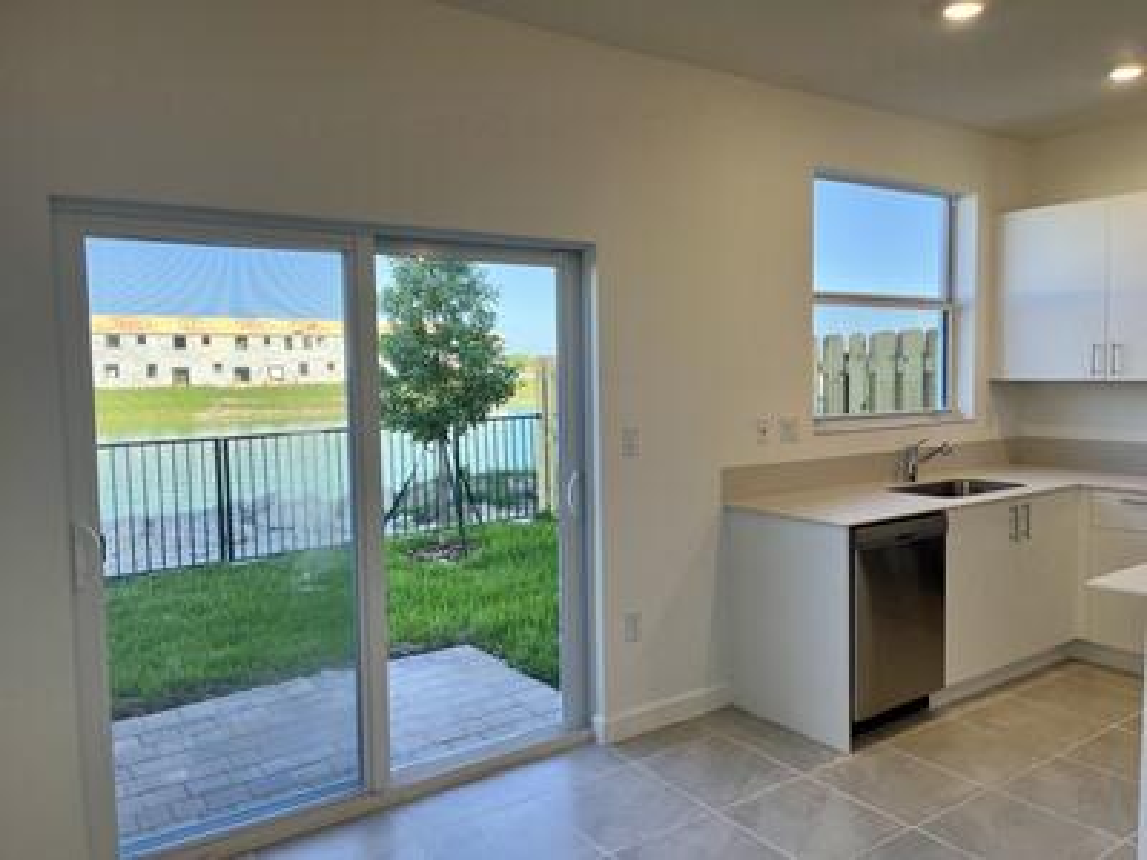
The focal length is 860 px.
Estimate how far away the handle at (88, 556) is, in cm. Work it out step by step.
Edges: (82, 522), (82, 589)
Actual size ≈ 19.2 cm
Size in pixels = 589 − 522 = 67 px
Distance from the camera = focal length × actual size / size in pixels = 860 × 19.2 / 67 = 246.4 cm
